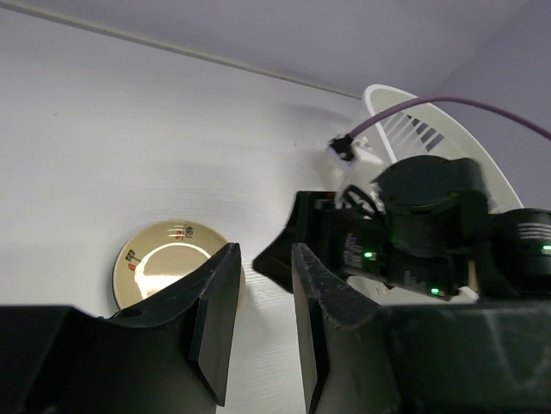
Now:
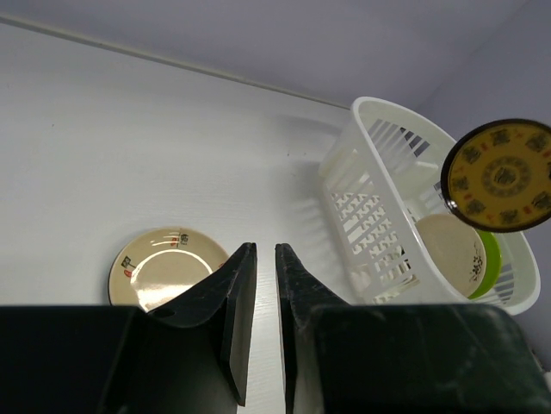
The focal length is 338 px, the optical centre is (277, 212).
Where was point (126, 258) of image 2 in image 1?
[131, 251]
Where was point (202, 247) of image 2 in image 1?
[208, 240]
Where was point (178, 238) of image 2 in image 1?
[183, 231]
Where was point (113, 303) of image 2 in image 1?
[116, 296]
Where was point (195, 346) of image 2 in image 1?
on the gripper
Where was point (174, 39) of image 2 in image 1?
[180, 25]
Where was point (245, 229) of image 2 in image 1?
[252, 223]
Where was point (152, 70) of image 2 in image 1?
[158, 57]
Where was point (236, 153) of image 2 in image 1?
[243, 143]
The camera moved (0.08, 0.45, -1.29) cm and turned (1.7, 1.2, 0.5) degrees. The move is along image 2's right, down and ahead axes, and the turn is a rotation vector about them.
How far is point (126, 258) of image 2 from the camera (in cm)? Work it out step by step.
In image 1: (131, 251)
Lens distortion: small
Without the rotation = (131, 251) rotated by (-1.7, -1.2, -0.5) degrees = (122, 263)
Shift in y = 263 - 258 = 5 px, too small to triangulate
Depth by eye ≈ 38.5 cm
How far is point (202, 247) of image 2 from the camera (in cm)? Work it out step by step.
In image 1: (208, 240)
Lens distortion: small
Without the rotation = (208, 240) rotated by (-1.7, -1.2, -0.5) degrees = (201, 251)
Shift in y = 251 - 247 = 4 px, too small to triangulate
Depth by eye ≈ 44.2 cm
